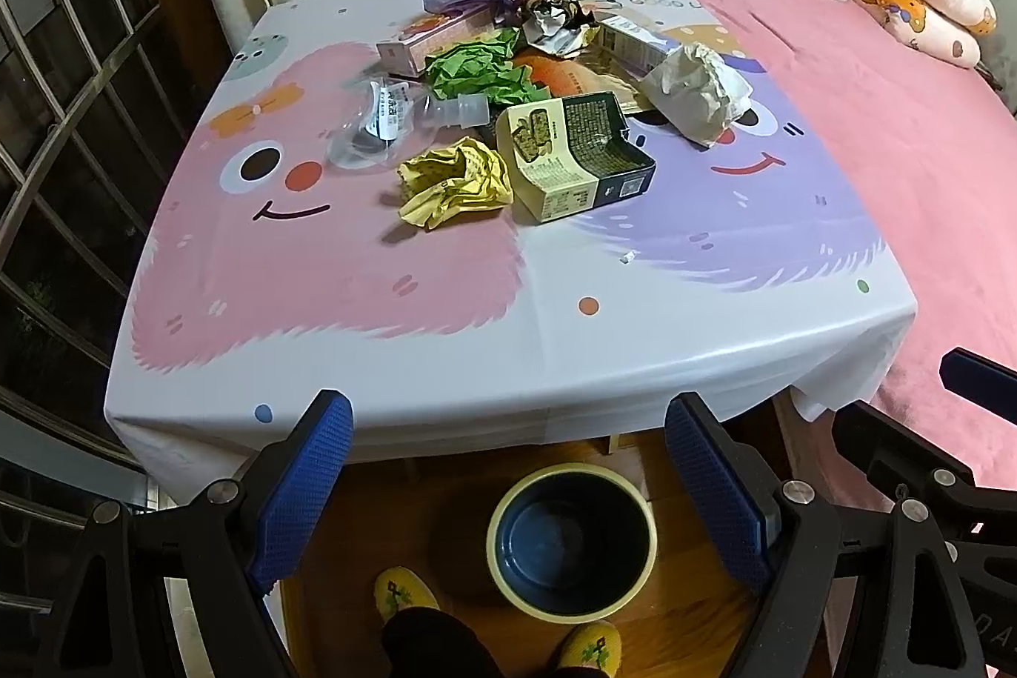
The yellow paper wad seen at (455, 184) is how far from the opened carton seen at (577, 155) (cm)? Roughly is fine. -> Around 9 centimeters.
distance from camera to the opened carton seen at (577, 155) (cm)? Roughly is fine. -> Around 31 centimeters.
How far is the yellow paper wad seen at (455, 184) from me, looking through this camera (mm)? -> Around 290 millimeters.
